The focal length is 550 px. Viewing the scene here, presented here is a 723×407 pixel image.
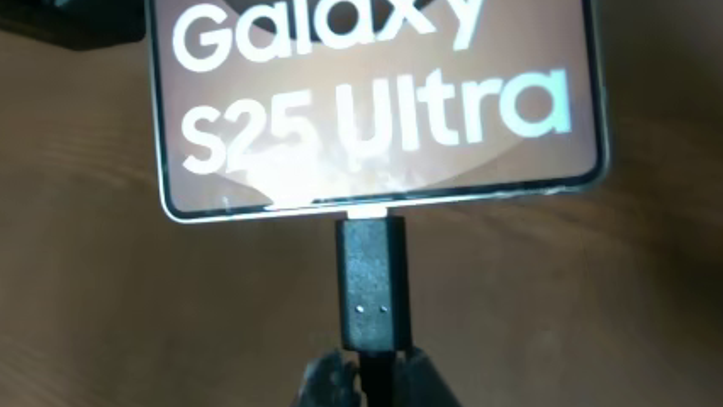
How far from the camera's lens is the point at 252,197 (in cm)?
9.1

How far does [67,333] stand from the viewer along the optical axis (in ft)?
1.374

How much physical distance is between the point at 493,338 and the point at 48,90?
51.4 cm

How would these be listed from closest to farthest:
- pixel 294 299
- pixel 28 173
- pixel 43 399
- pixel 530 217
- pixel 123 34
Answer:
pixel 123 34
pixel 530 217
pixel 294 299
pixel 43 399
pixel 28 173

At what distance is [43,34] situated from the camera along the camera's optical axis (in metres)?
0.135

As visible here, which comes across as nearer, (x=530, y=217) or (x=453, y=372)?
(x=453, y=372)

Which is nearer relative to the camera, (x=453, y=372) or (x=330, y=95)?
(x=330, y=95)

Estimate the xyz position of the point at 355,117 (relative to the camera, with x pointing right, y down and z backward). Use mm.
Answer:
(-1, -14, -88)

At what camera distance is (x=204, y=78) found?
92mm

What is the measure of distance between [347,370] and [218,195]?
3.5 centimetres

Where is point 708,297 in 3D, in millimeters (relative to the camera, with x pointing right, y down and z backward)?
(180, 49, -285)

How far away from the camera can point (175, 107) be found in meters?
0.093

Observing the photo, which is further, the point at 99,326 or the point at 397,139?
the point at 99,326

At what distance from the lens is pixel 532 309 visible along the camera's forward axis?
1.022 ft

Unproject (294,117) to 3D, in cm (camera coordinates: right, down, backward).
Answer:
(-1.1, -1.4, -8.9)

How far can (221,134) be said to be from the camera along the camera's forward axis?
0.092 meters

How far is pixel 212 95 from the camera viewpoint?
0.092 m

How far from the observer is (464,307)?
12.79 inches

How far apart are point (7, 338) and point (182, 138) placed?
44.5 cm

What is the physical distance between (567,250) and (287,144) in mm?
267

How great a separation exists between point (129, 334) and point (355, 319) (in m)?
0.359

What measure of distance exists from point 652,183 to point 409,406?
0.297 meters

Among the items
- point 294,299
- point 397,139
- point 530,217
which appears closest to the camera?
point 397,139
